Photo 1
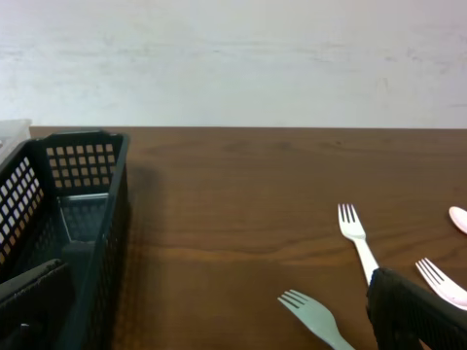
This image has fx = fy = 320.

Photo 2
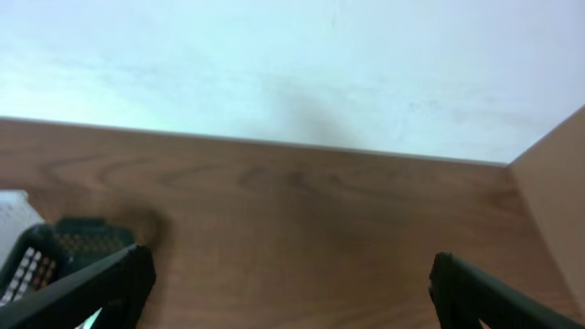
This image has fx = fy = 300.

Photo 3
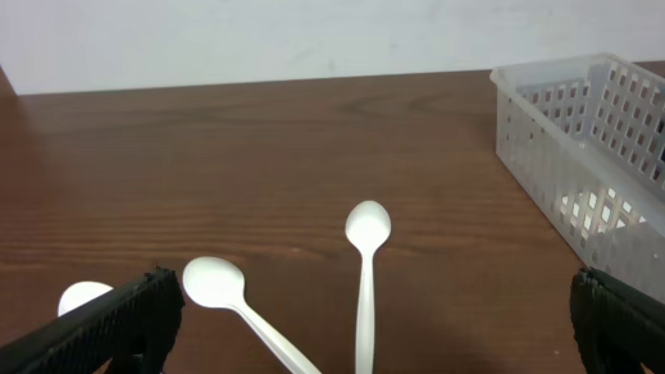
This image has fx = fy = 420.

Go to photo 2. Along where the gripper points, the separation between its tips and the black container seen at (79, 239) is 23.5 centimetres.
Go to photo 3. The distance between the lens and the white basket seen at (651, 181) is 34.9 centimetres.
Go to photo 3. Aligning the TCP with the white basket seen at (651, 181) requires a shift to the right.
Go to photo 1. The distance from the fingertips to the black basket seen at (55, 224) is 34.3 centimetres.
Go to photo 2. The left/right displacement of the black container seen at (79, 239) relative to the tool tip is 27.8 centimetres left.
